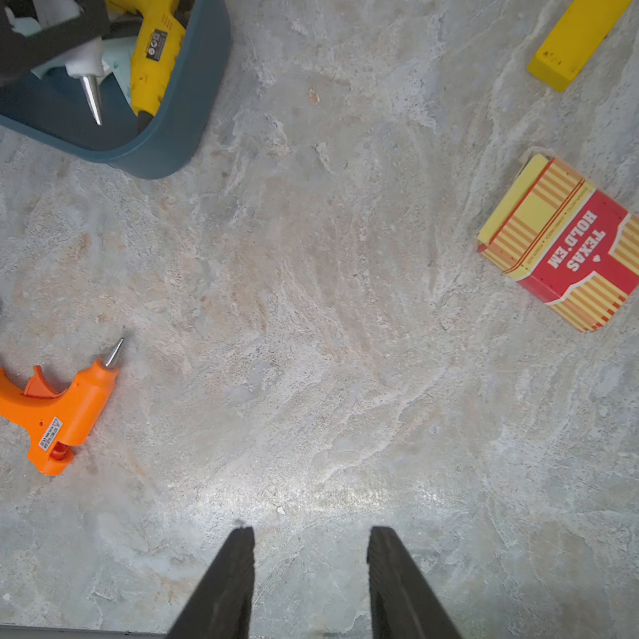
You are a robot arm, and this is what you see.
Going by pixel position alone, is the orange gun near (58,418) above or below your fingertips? above
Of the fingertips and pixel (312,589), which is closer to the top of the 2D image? the fingertips
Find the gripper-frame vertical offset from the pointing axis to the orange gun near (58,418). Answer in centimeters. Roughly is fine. 10 centimeters down
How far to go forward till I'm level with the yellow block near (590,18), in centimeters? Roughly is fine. 24 centimeters
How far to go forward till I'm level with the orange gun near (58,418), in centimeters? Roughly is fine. 17 centimeters
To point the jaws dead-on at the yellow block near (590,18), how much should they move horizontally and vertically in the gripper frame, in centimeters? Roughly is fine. 18 centimeters to the right, then 16 centimeters up
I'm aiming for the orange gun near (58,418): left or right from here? left
